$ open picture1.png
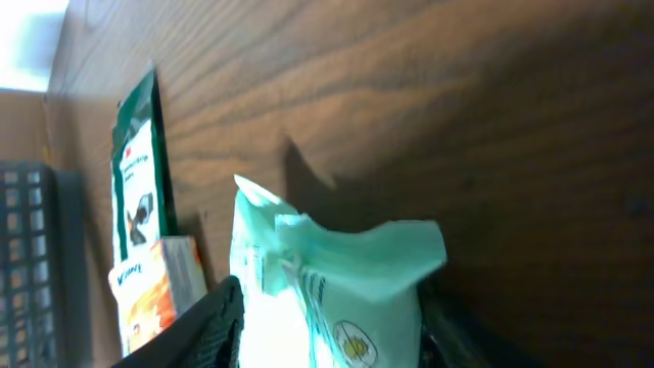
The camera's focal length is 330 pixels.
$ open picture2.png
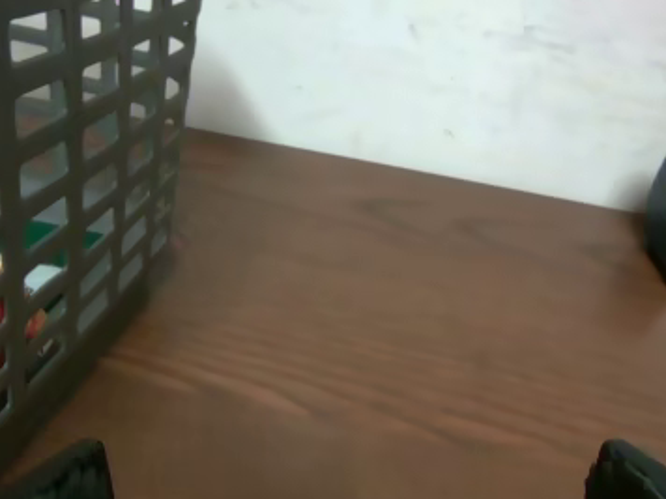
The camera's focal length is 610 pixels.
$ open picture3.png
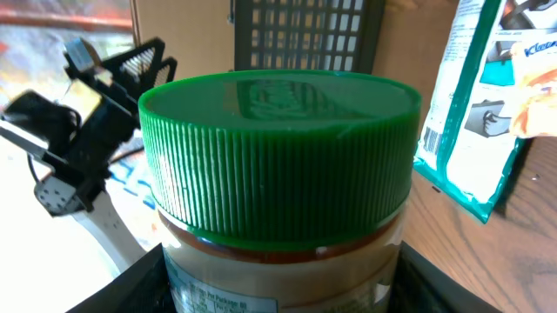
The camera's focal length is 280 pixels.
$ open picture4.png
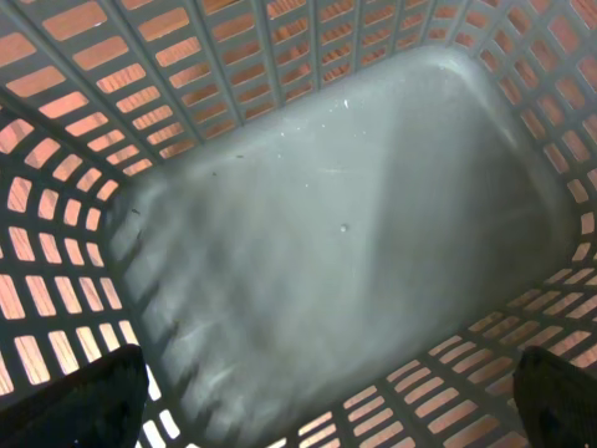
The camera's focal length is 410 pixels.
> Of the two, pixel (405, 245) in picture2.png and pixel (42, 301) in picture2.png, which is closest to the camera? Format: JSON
{"estimate": "pixel (42, 301) in picture2.png"}
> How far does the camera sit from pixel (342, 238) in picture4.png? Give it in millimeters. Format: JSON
{"estimate_mm": 332}
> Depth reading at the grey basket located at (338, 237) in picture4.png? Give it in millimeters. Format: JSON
{"estimate_mm": 332}
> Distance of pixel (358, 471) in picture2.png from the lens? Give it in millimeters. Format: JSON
{"estimate_mm": 296}
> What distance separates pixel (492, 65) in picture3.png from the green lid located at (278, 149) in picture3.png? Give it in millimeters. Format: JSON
{"estimate_mm": 306}
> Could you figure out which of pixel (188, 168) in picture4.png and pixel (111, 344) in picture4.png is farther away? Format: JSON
{"estimate": "pixel (188, 168) in picture4.png"}
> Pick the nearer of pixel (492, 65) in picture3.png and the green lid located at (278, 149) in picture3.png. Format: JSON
{"estimate": "green lid located at (278, 149) in picture3.png"}
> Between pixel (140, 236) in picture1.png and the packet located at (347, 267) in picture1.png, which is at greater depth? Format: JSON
{"estimate": "pixel (140, 236) in picture1.png"}
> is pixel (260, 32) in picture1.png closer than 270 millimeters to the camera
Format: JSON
{"estimate": true}
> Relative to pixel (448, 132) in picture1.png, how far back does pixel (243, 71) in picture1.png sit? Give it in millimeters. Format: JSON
{"estimate_mm": 69}
